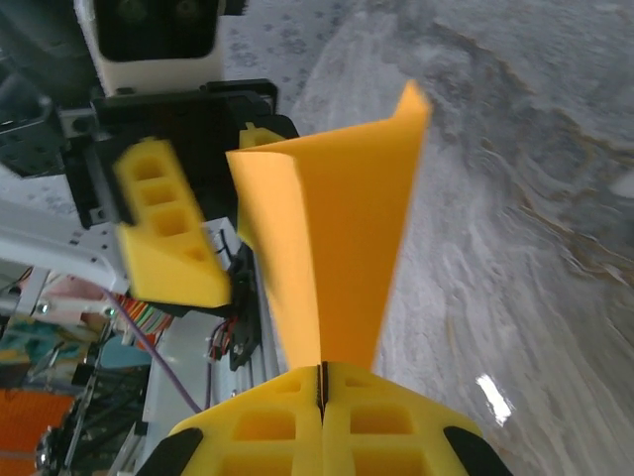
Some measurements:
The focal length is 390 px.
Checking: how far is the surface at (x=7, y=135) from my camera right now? 22.9 cm
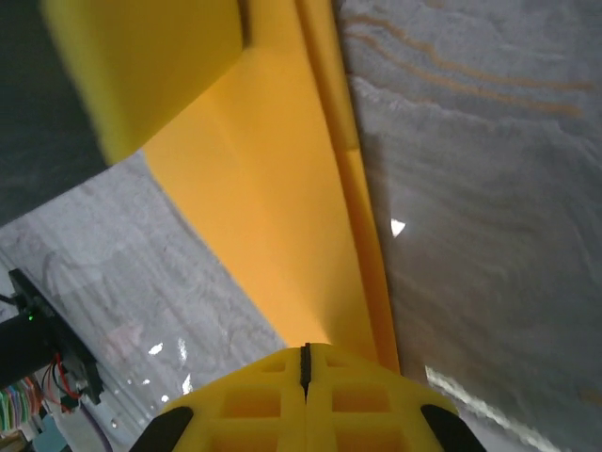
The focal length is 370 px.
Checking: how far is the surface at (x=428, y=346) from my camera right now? 8.6 cm
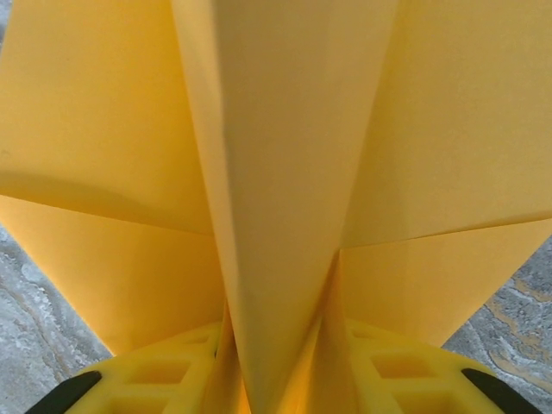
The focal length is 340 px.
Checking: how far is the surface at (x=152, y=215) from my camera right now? 7.7 cm
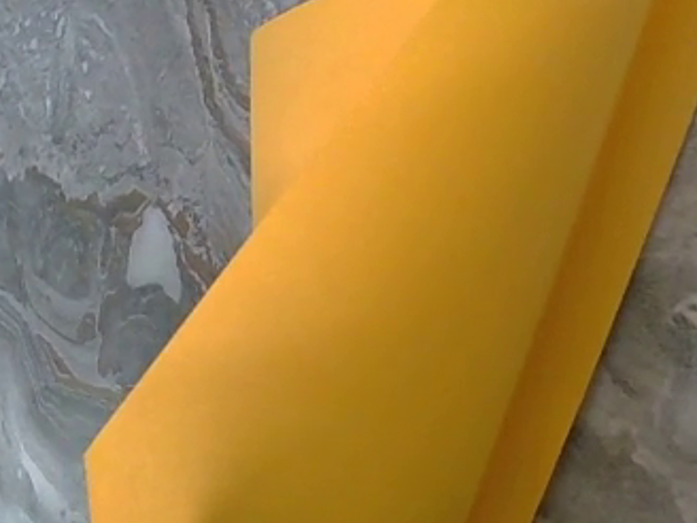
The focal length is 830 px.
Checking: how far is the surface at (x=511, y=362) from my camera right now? 8.8 cm
